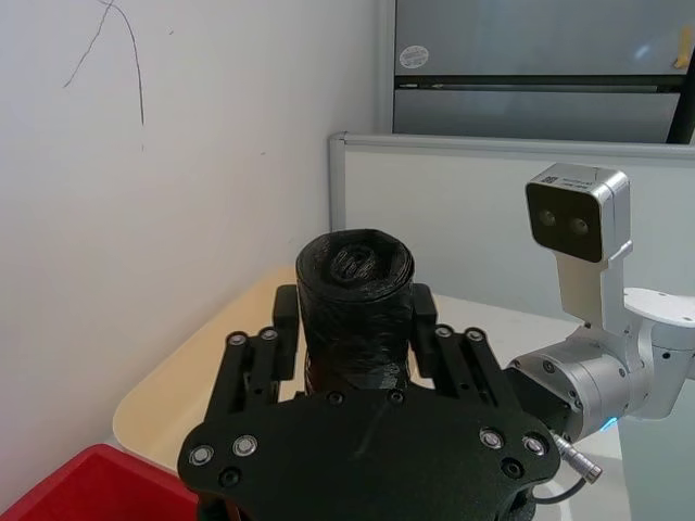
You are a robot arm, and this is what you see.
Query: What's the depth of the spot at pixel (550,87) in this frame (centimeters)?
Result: roughly 85.5 cm
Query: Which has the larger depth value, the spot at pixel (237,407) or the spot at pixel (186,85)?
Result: the spot at pixel (186,85)
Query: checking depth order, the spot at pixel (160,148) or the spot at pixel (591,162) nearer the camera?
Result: the spot at pixel (160,148)
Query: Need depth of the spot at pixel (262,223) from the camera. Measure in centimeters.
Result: roughly 66.8 cm
